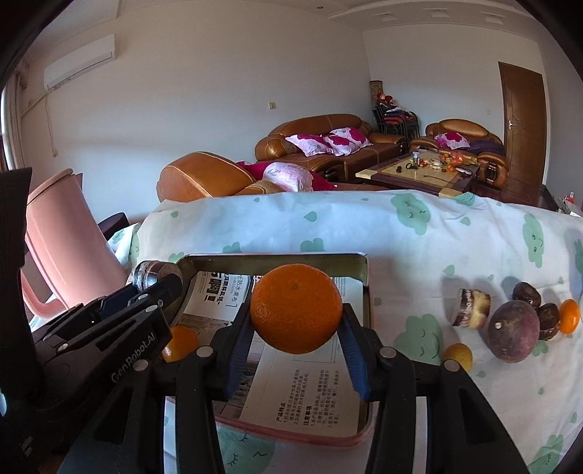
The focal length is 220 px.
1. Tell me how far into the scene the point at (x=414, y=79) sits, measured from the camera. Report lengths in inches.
About 106.8 in.
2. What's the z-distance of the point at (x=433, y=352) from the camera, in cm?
About 14.0 cm.
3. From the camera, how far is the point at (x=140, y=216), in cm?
About 189.9 cm.
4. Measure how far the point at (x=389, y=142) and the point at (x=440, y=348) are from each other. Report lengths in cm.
About 342.6 cm.
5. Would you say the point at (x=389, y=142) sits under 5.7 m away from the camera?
Yep.
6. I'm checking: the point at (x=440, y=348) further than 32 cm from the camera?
Nope.
